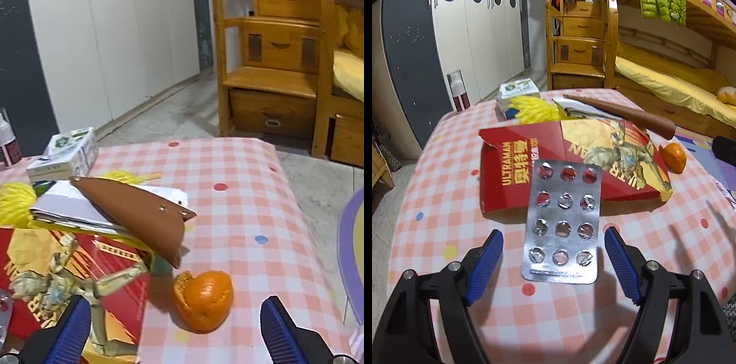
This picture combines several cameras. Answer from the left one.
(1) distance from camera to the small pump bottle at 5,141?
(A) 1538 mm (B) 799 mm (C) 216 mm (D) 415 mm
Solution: D
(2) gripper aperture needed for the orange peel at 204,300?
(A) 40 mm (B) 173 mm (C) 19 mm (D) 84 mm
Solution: A
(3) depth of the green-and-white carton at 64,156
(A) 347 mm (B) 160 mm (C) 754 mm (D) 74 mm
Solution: A
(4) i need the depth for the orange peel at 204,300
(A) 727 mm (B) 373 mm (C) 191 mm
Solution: C
